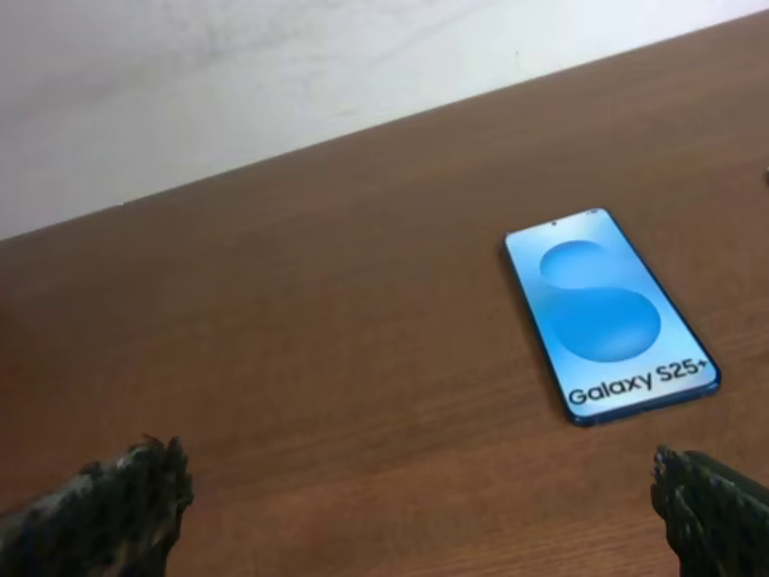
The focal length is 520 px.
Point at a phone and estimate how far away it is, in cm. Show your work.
Pixel: (632, 361)
Edges: (540, 339), (665, 294)
Apparent span = √((665 − 540)² + (339 − 294)²) = 133 px
Physical span ≈ 7.4 cm
Distance from the camera = focal length × physical span / apparent span = 520 × 7.4 / 133 = 28.9 cm
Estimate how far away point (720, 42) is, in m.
0.522
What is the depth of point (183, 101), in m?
0.545
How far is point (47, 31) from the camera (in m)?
0.490
